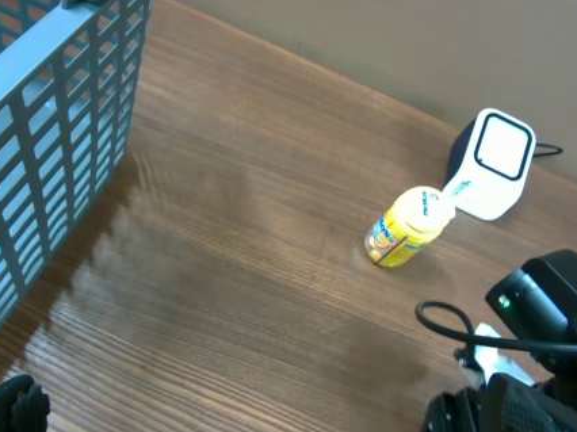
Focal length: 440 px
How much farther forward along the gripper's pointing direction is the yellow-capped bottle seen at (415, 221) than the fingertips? About 34.1 centimeters.
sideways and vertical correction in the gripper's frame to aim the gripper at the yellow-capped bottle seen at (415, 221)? Right 15.4 centimeters; down 10.4 centimeters.
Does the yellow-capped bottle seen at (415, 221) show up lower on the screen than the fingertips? No.
